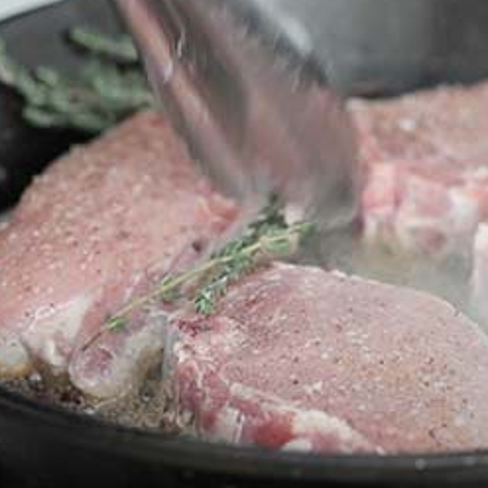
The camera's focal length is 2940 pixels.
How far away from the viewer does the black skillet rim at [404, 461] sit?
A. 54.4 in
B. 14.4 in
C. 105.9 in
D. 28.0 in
D. 28.0 in
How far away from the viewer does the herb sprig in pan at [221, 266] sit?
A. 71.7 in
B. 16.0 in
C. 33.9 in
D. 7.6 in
C. 33.9 in
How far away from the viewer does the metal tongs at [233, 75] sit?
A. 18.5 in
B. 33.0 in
B. 33.0 in
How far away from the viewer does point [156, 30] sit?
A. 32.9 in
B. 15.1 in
A. 32.9 in
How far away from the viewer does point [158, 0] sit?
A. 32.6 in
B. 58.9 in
A. 32.6 in
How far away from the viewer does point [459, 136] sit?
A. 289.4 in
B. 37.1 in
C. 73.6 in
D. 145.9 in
B. 37.1 in
